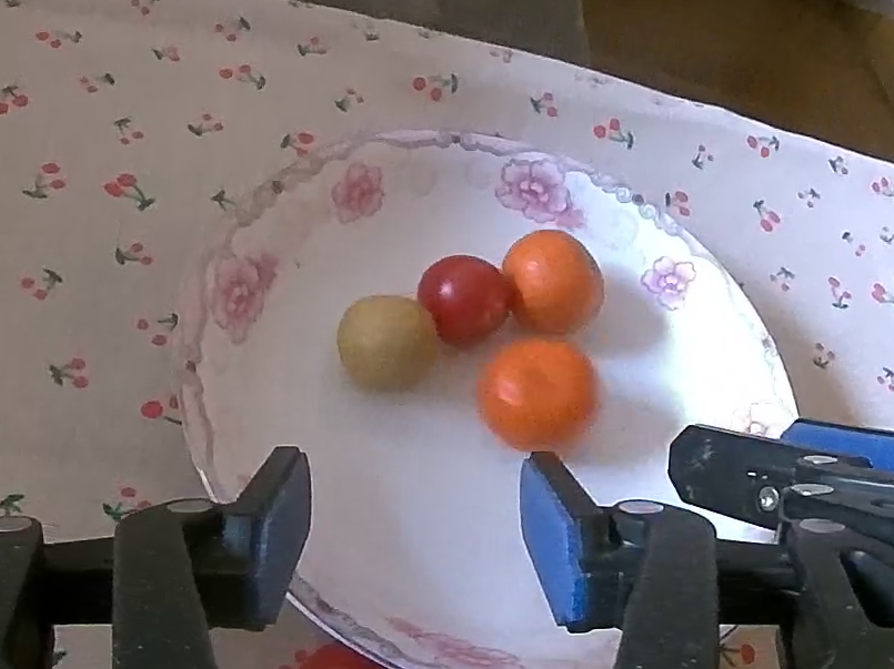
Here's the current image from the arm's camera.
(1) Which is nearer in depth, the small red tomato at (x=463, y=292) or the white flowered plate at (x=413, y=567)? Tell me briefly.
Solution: Closer: the white flowered plate
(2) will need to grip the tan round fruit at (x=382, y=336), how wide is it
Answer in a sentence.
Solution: It measures about 1.1 inches.
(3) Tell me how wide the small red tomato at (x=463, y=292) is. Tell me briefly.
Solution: Just about 1.0 inches.
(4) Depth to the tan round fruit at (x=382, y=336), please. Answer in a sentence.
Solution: The camera is 9.3 inches from the tan round fruit at (x=382, y=336).
